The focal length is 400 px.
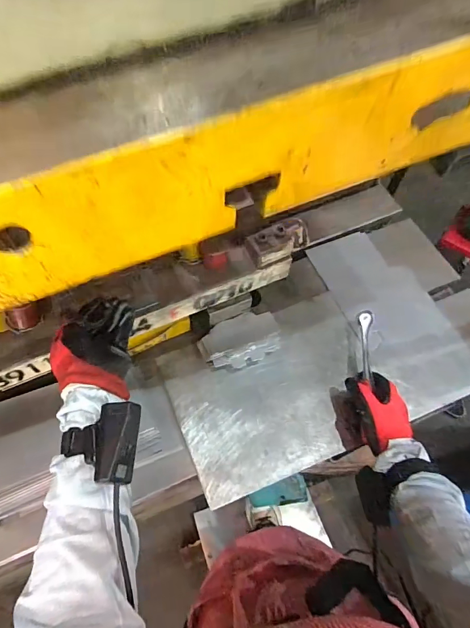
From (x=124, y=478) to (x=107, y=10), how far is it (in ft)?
1.078

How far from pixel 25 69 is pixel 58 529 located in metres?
0.336

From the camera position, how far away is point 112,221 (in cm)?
24.1

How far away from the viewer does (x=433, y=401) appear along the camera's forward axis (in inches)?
26.97

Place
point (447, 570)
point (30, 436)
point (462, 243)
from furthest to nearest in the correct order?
point (462, 243) > point (30, 436) > point (447, 570)

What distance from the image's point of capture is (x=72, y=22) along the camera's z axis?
211 millimetres

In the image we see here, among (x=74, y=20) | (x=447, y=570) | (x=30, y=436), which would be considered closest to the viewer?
(x=74, y=20)

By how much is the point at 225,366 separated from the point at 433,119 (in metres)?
0.449

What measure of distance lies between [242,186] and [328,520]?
141.5 centimetres

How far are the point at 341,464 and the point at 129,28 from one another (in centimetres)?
127.6

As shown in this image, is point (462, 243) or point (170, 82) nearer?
point (170, 82)

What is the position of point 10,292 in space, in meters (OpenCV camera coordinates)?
(-0.144, -0.013, 0.247)

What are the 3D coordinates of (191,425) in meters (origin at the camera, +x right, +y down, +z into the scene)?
(-0.071, 0.181, 0.631)

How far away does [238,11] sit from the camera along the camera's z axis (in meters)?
0.250

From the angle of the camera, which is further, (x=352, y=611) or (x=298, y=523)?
(x=298, y=523)

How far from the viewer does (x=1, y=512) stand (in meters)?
0.540

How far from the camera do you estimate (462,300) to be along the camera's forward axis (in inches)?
31.46

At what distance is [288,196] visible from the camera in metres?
0.294

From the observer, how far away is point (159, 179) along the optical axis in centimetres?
23.0

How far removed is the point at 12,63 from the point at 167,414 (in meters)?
0.508

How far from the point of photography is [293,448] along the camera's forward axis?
0.618m

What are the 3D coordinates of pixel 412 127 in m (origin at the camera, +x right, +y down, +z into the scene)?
(0.121, -0.127, 0.294)

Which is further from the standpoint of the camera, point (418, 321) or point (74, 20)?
point (418, 321)
